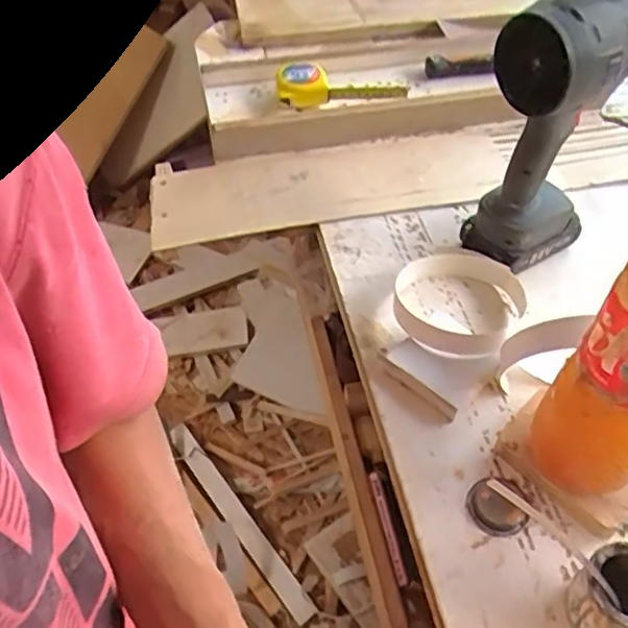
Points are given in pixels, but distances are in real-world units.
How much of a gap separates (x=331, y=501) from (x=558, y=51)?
984mm

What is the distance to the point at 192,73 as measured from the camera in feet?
5.629

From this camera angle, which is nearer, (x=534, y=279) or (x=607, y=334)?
(x=607, y=334)

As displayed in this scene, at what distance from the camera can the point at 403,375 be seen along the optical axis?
1.869 feet

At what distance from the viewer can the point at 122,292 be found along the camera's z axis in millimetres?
341

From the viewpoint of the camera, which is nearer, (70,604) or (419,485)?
(70,604)

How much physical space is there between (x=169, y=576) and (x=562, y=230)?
0.499m

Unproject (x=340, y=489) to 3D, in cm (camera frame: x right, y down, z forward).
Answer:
(5.2, 34.6, 126.7)

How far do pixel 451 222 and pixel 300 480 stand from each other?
2.511 ft

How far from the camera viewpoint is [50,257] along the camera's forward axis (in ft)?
0.880

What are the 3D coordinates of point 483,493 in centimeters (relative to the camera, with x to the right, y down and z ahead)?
(13.2, 14.0, 50.0)

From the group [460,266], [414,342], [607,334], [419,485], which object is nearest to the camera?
[607,334]

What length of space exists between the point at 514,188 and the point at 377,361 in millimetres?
208

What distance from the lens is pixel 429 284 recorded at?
2.142ft

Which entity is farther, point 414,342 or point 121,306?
point 414,342

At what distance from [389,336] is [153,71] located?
1.415m

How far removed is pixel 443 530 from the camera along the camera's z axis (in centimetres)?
48.5

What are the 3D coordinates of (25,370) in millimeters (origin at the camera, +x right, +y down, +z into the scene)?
(-119, 23, 266)

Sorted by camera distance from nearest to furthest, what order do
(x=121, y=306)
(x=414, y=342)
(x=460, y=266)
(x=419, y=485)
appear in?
(x=121, y=306) < (x=419, y=485) < (x=414, y=342) < (x=460, y=266)

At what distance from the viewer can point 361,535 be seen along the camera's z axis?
0.714 meters

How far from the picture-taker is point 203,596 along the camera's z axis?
0.316 metres

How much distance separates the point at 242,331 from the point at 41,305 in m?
1.268

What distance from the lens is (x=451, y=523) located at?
0.490 metres
